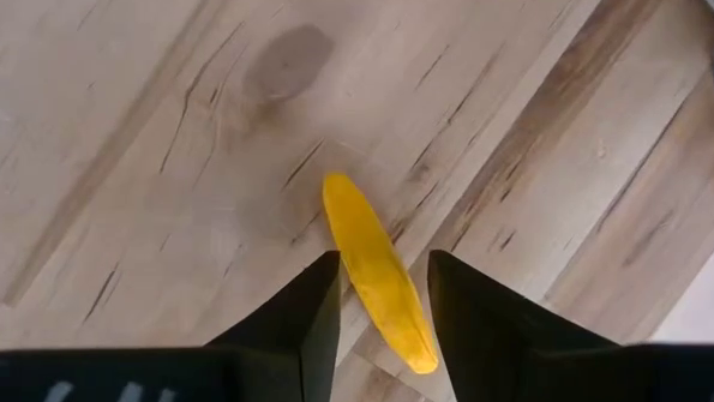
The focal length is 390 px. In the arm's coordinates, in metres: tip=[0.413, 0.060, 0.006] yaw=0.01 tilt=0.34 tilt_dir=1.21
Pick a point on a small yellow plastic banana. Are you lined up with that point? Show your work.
Small yellow plastic banana: at (384, 287)
Spot straight below the gripper: (389, 263)
Gap right in the picture ≈ -0.001 m
Gap up in the picture ≈ -0.007 m
Picture right, in the arm's axes = (cos(yaw), sin(yaw)) = (cos(0.01), sin(0.01)) = (1.000, 0.010)
Picture up, in the arm's axes = (-sin(yaw), cos(yaw)) = (-0.010, 1.000)
Move = gap right * picture right + gap up * picture up = -0.001 * (1.000, 0.010) + (-0.007) * (-0.010, 1.000) = (-0.001, -0.007) m
New position = tip + move = (0.413, 0.060) + (-0.001, -0.007) = (0.412, 0.053) m
Length of the move = sqrt((-0.001)^2 + (-0.007)^2) = 0.007 m
Lined up (within 0.02 m)? 0.007 < 0.02, so yes
